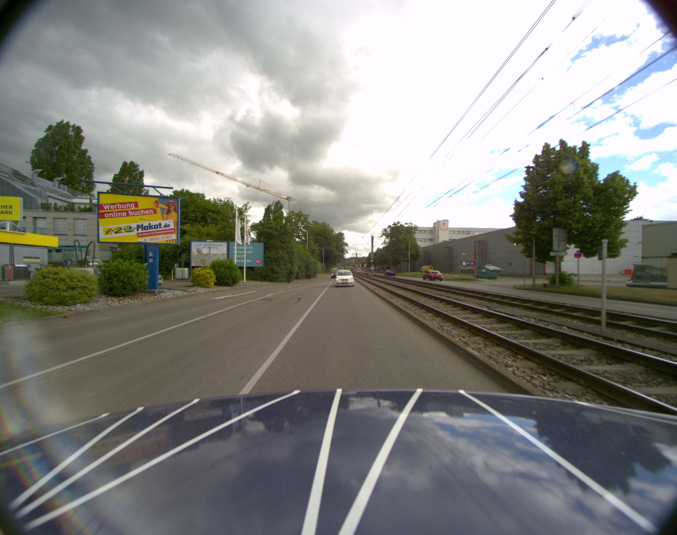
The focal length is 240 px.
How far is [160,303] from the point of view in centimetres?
1126

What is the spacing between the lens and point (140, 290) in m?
10.7

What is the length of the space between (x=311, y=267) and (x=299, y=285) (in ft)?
34.7

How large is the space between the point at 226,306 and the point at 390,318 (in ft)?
25.0

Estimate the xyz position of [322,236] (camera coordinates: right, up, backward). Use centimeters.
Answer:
(-583, 1101, -7833)

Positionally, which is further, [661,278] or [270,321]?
[661,278]

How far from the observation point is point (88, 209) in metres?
27.2

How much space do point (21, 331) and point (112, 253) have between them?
24.5 metres

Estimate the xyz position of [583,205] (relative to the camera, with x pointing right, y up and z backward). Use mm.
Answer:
(17696, 4727, -17294)

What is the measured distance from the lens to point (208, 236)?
1670 inches

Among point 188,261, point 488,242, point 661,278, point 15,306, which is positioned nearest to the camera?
point 15,306

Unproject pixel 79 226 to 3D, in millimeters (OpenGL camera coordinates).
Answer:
(-29323, 4899, -26803)

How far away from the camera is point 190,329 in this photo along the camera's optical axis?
701 centimetres

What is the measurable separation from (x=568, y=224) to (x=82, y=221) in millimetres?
46873

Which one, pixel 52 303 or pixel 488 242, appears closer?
pixel 52 303

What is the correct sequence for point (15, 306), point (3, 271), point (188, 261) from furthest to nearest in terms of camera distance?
point (188, 261)
point (3, 271)
point (15, 306)

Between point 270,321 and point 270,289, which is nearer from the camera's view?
point 270,321

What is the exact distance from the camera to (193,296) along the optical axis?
13660 mm

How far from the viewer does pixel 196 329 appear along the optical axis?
277 inches

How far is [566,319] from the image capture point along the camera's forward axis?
22.5ft

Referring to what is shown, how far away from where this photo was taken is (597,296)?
14640 millimetres

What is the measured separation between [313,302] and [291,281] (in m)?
17.6

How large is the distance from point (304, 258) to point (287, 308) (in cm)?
2413
